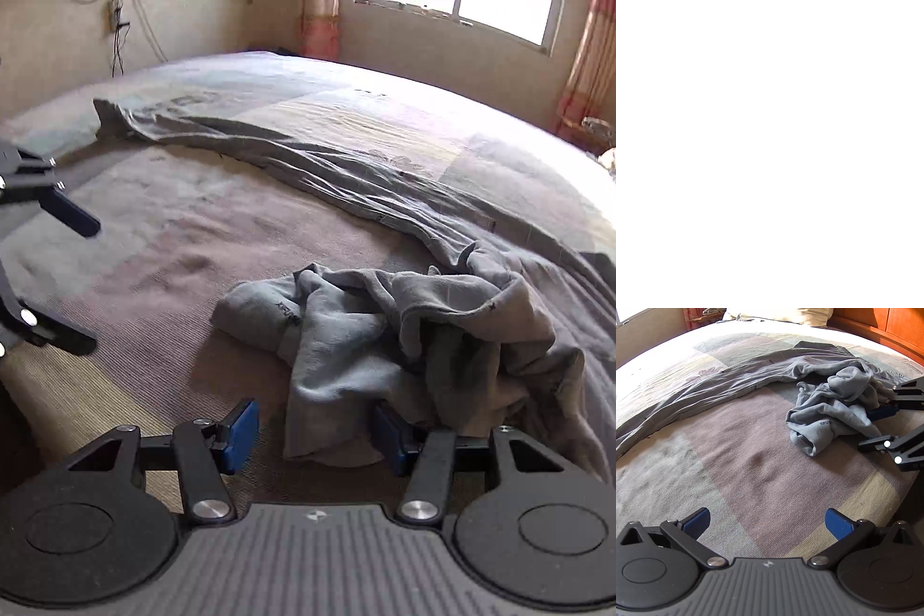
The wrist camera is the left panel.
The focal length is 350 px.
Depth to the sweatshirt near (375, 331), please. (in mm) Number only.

156

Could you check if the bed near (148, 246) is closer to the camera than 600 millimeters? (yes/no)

Yes

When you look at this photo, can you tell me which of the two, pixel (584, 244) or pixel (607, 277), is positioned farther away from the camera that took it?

pixel (584, 244)

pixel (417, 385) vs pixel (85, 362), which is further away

pixel (85, 362)

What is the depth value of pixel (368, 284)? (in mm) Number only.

176

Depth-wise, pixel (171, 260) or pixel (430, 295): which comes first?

pixel (430, 295)

